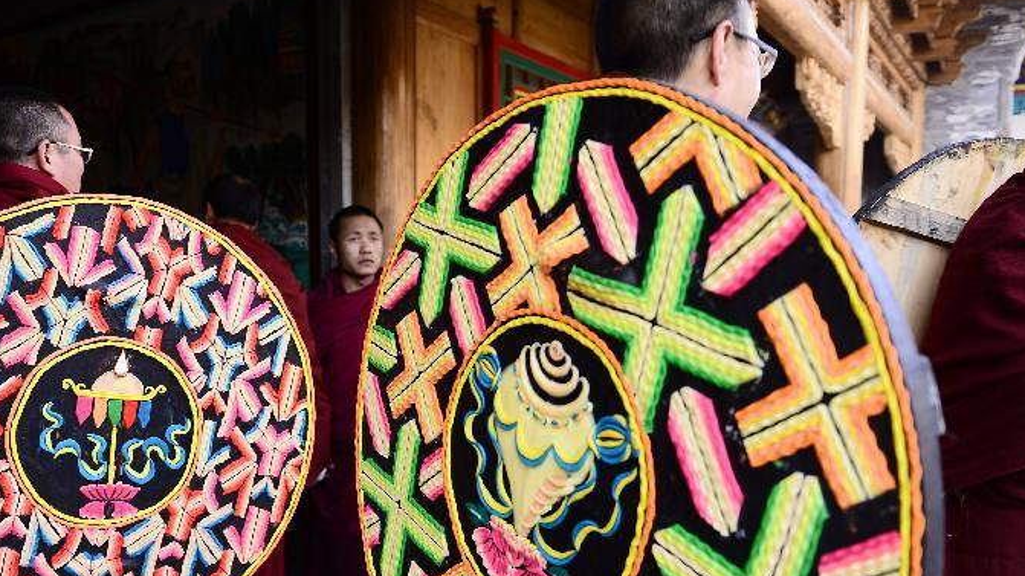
<question>Which one's nearer, the eyeglasses located at (763, 48) or the large circular decorated disc located at (78, 425)? Reply in plain English.</question>
<answer>The nearer one is the eyeglasses.</answer>
<question>Which one is farther, camera-wise: the oval central medallion located at (549, 474) or the young monk located at (336, 489)? Reply in plain English.</question>
<answer>That's the young monk.</answer>
